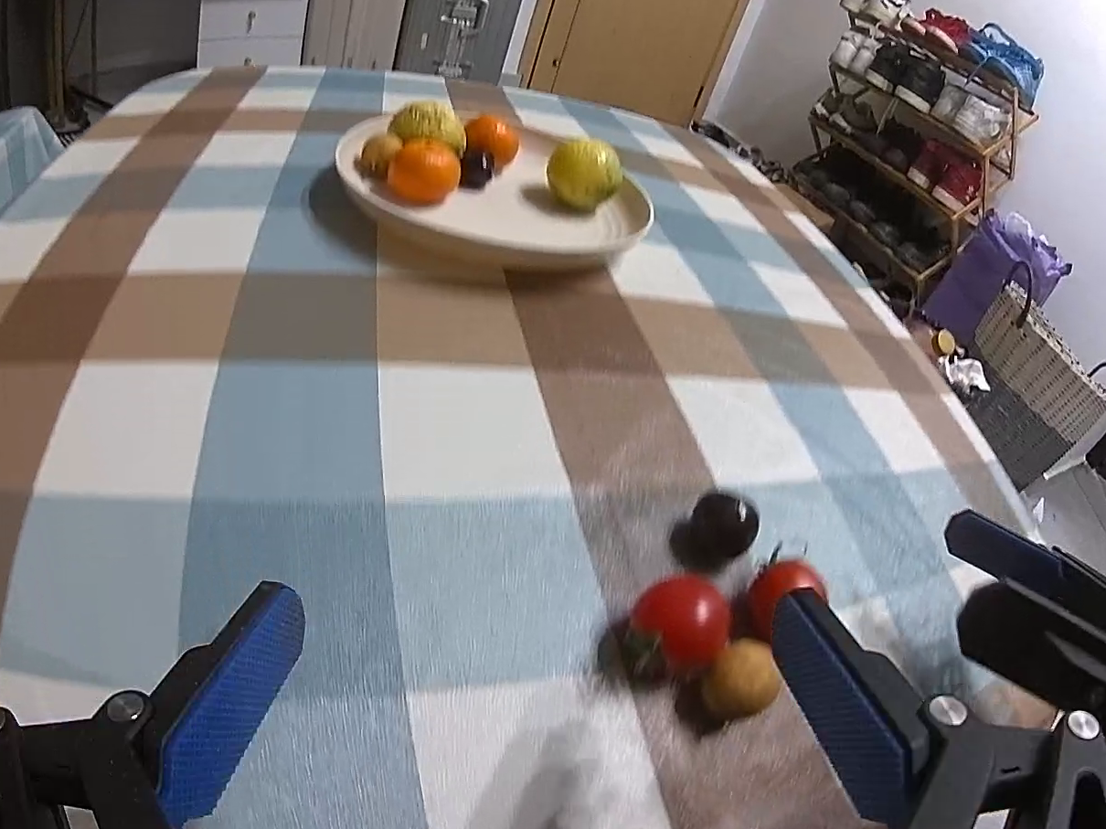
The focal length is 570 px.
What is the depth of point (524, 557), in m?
0.180
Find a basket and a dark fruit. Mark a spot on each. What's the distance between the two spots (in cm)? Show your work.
Basket: at (1010, 415), depth ≈ 85.1 cm
Dark fruit: at (726, 522), depth ≈ 18.7 cm
Difference across the image ≈ 90.7 cm
Depth difference = 85.1 - 18.7 = 66.4 cm
Distance = √(difference across the image² + depth difference²) = √(90.7² + 66.4²) = 112.4 cm
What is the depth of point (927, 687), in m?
0.178
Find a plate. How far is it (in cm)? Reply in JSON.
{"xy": [507, 220], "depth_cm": 32.1}
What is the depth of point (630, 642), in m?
0.151
